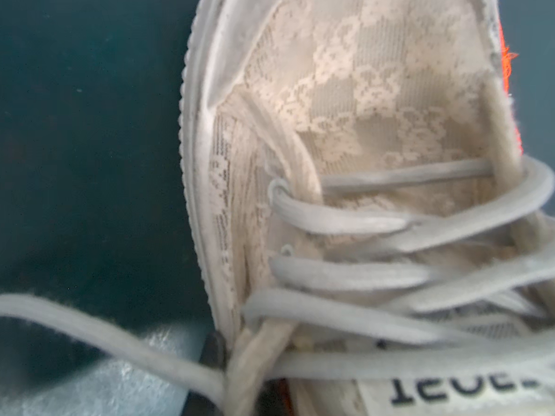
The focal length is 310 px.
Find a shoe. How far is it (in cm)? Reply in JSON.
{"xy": [387, 264], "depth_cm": 7.5}
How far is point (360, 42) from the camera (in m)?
0.096
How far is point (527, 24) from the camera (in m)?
0.226
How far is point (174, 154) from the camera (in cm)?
12.1
